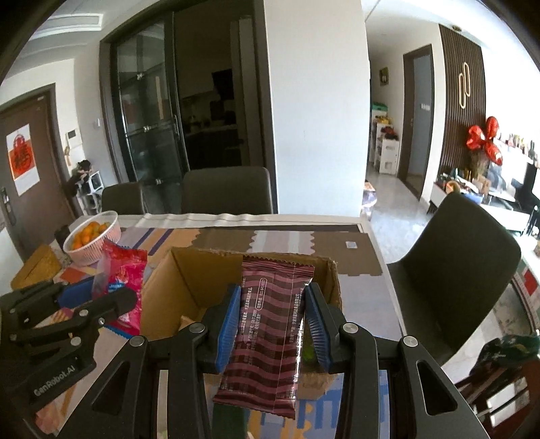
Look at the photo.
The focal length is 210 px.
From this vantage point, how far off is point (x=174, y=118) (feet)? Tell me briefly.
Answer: Its depth is about 4.2 feet.
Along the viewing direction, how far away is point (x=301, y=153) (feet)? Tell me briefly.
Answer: Depth: 4.0 feet.
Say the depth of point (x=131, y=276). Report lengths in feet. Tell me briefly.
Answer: Point (x=131, y=276) sits about 0.4 feet away.
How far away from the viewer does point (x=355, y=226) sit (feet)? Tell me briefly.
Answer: Its depth is about 1.9 feet.
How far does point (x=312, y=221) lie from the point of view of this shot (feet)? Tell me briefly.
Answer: 2.0 feet from the camera.
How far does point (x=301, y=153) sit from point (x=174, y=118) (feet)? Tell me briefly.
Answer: They're about 3.3 feet apart.
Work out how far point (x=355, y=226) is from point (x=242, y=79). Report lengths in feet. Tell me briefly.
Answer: That's roughly 4.4 feet.
